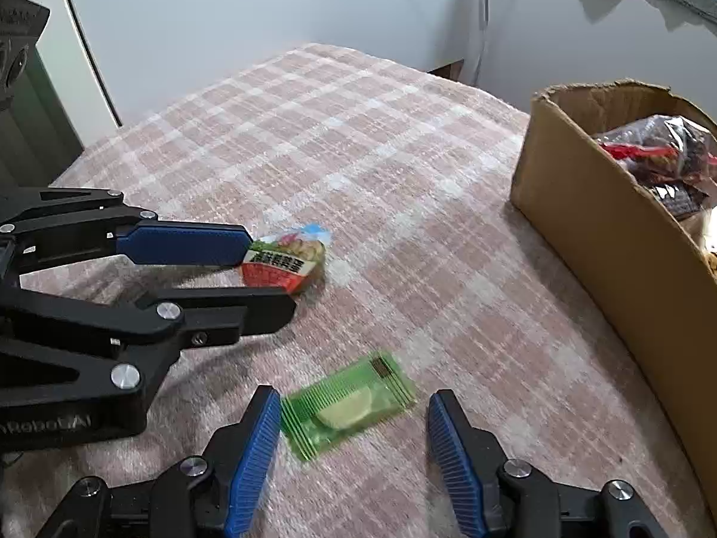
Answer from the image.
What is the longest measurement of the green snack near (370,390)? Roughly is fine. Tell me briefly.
Estimated 47 mm.

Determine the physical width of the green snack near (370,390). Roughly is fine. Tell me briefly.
About 22 mm.

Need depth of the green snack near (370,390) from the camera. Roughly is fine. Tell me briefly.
Estimated at 128 mm.

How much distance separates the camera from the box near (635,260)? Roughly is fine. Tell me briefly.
I'd estimate 106 mm.

